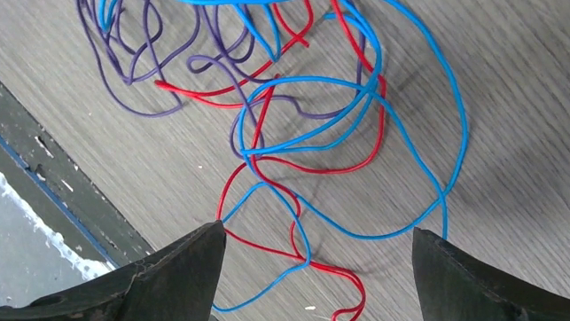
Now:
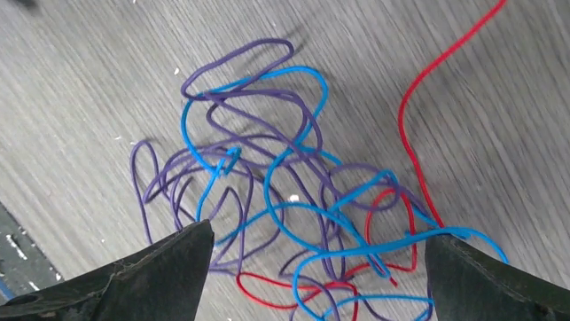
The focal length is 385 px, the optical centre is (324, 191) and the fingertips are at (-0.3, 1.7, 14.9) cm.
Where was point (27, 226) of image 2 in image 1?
[42, 121]
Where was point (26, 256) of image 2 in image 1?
[52, 154]
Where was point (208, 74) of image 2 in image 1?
out of view
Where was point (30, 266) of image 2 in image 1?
[57, 163]
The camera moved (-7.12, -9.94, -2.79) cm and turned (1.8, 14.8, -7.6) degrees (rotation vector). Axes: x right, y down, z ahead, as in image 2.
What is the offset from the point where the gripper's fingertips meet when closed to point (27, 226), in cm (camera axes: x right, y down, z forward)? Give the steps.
Match in image 1: (42, 121)
Lens distortion: small
With the camera's turn undone = (42, 121) rotated by (-1.8, -14.8, 7.6) degrees = (-132, 62)
Disparity in y = 62 - 226 = -164 px
Pixels from centre = 62 - 191 = -129 px
Depth = (focal length × move down - pixels from centre × move ahead) / disparity = (385 × (-9.94) - (-129) × (-2.79)) / (-164) = (-3826.9 - 359.91) / (-164) = -4186.81 / (-164) = 25.5 cm
Right of the camera ≈ -19.9 cm
Down from the camera ≈ 2.4 cm
From the fingertips = (right, down, depth) - fingertips = (-19.9, 2.4, 25.5) - (-0.3, 1.7, 14.9) = (-19.6, 0.7, 10.6) cm
Between the fingers? no
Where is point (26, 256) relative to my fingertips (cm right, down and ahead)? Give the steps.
Match in image 1: (52, 154)
Lens distortion: small
With the camera's turn undone = (52, 154) rotated by (-1.8, -14.8, 7.6) degrees = (-124, 105)
Disparity in y = 105 - 256 = -151 px
Pixels from centre = 105 - 191 = -86 px
Depth = (focal length × move down - pixels from centre × move ahead) / disparity = (385 × (-9.94) - (-86) × (-2.79)) / (-151) = (-3826.9 - 239.94) / (-151) = -4066.84 / (-151) = 26.9 cm
Right of the camera ≈ -21.1 cm
Down from the camera ≈ 4.7 cm
From the fingertips = (right, down, depth) - fingertips = (-21.1, 4.7, 26.9) - (-0.3, 1.7, 14.9) = (-20.8, 3.0, 12.0) cm
Between the fingers? no
